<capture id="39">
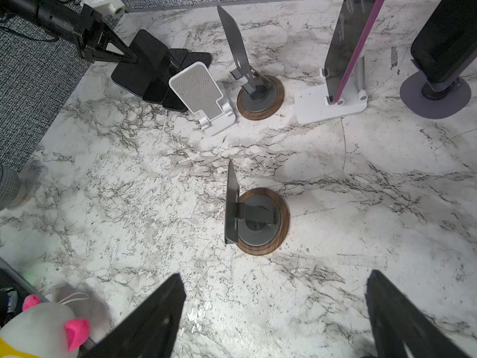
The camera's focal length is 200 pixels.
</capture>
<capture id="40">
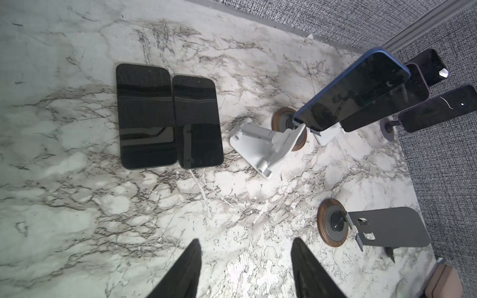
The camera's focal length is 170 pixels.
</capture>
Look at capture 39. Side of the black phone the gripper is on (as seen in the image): left
